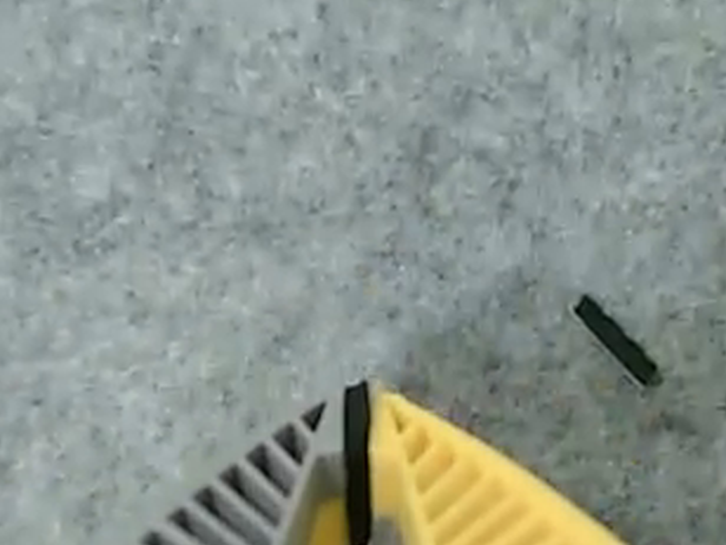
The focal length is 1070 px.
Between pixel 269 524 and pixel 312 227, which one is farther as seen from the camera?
pixel 312 227

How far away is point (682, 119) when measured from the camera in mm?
132

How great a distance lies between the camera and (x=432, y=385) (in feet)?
0.44

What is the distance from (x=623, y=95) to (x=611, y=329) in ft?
0.10

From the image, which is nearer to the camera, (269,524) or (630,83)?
(269,524)

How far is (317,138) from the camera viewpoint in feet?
0.45

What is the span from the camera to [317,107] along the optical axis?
0.449 feet

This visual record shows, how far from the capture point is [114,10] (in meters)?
0.14

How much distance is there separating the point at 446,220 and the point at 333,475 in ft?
0.12

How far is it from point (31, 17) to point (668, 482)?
100 millimetres

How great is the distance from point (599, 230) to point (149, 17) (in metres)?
0.06

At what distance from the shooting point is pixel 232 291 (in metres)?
0.14

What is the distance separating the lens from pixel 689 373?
0.424ft

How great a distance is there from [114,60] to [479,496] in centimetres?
7.4

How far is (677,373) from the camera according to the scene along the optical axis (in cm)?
12.9

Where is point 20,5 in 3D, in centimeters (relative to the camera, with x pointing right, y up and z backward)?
(-4.5, 3.5, -14.2)

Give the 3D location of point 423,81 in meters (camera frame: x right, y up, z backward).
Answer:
(0.008, 0.024, -0.135)

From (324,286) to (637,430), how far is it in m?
0.04

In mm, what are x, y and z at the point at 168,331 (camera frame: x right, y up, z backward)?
(-24, -7, -137)

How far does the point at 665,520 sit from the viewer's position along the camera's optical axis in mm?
128

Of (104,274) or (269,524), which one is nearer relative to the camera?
(269,524)
